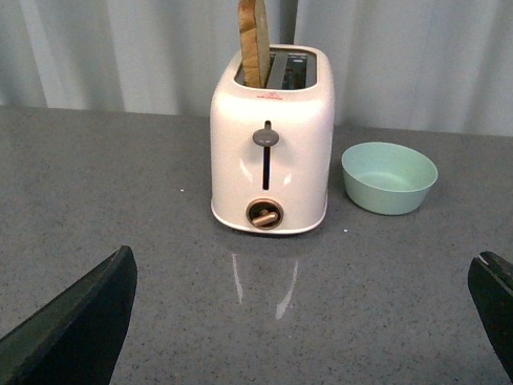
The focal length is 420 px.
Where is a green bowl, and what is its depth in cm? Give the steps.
Pixel: (389, 177)
Endpoints: (344, 178), (436, 178)
Size in the image = 436 − 344 = 92 px
Real size ≈ 11.6 cm
Depth = focal length × real size ÷ size in the image = 420 × 11.6 ÷ 92 = 53.0 cm
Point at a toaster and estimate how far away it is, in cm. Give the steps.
Pixel: (273, 130)
Endpoints: (211, 140), (332, 140)
Size in the image = 332 − 211 = 121 px
Real size ≈ 12.1 cm
Depth = focal length × real size ÷ size in the image = 420 × 12.1 ÷ 121 = 42.0 cm
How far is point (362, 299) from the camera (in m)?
0.40
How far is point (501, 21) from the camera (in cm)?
62.3
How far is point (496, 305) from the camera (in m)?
0.09
